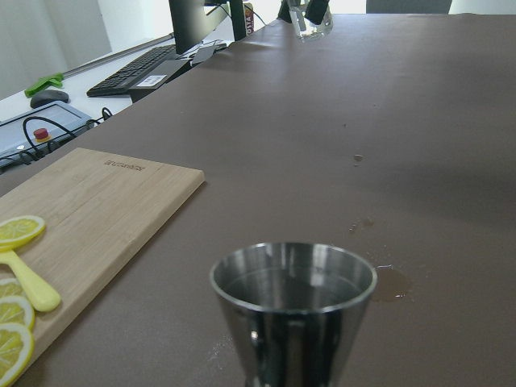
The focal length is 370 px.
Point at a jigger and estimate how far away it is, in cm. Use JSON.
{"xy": [294, 298], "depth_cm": 14.0}
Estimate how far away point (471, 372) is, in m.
0.28
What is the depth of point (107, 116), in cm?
81.0
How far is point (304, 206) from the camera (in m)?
0.45
